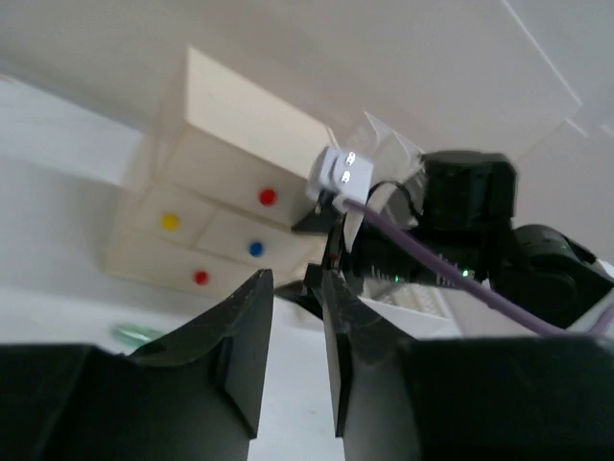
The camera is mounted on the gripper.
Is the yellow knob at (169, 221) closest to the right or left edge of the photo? left
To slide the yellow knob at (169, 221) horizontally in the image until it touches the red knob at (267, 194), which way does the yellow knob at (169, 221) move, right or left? right
